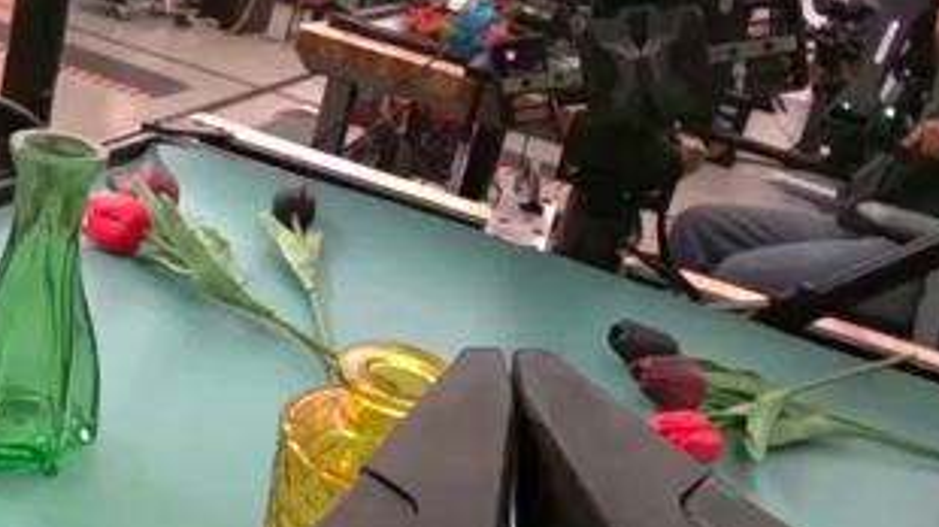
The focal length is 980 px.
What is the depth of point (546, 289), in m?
0.736
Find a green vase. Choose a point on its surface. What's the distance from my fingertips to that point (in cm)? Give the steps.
Where the fingertips would meet: pixel (518, 401), depth ≈ 11.0 cm
Green vase: pixel (13, 404), depth ≈ 37.7 cm
Ahead = object depth − fingertip depth = 37.7 − 11.0 = 26.7 cm
Right of the fingertips ≈ -16.9 cm
Down from the fingertips ≈ 4.8 cm
Total distance = √(ahead² + right² + down²) = √(26.7² + (-16.9)² + 4.8²) = 32.0 cm
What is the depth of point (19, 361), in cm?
37.5
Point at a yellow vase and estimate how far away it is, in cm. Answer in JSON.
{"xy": [337, 422], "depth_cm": 33.1}
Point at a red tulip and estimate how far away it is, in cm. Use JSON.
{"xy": [113, 234], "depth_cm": 59.3}
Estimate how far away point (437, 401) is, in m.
0.089
